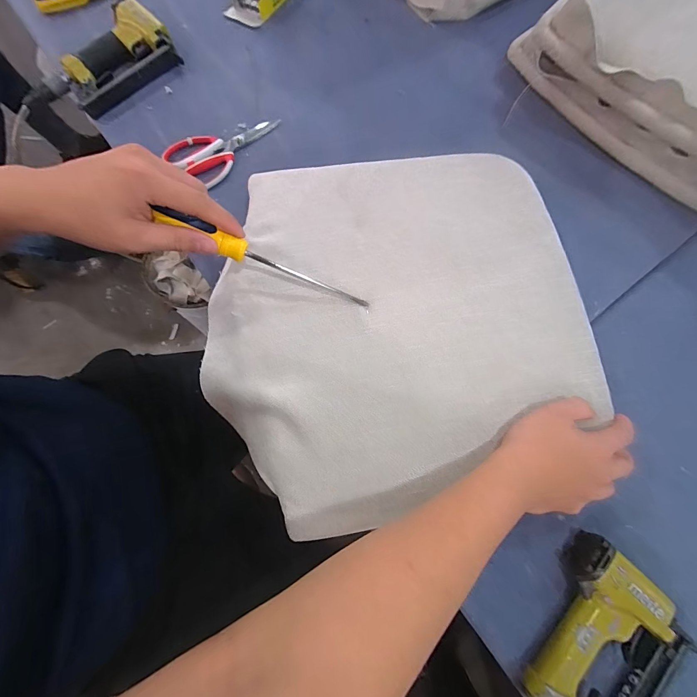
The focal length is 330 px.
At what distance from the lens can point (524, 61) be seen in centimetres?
56.4

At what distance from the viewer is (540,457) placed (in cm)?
31.1

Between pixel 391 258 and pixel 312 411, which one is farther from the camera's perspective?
pixel 391 258

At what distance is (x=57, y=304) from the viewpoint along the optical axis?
1.33 meters

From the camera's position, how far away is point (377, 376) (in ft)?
1.18

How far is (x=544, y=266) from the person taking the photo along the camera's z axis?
0.41 metres

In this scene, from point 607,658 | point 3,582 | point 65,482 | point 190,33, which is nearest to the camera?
point 3,582

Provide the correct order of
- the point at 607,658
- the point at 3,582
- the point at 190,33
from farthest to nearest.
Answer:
the point at 190,33, the point at 607,658, the point at 3,582

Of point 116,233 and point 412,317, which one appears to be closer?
point 116,233

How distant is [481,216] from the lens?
0.43 m

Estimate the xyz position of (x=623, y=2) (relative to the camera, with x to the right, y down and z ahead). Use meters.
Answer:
(0.394, -0.495, 0.471)

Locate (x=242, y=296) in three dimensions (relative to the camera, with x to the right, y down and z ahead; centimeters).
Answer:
(-11.8, -5.8, 36.8)

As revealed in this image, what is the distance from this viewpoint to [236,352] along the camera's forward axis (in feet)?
1.17

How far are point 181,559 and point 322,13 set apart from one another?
3.131 ft

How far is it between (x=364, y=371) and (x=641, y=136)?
22.18 inches

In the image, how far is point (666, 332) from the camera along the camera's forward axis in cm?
47.5

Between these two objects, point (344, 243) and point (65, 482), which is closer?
point (65, 482)

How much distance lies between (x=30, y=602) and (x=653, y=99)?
85.6cm

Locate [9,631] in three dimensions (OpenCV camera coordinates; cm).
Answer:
(-22.4, 18.7, 21.7)

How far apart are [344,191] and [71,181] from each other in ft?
0.91

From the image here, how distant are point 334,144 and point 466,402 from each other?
522mm

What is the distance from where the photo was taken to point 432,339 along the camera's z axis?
1.227ft

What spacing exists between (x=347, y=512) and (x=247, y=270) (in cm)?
28.7
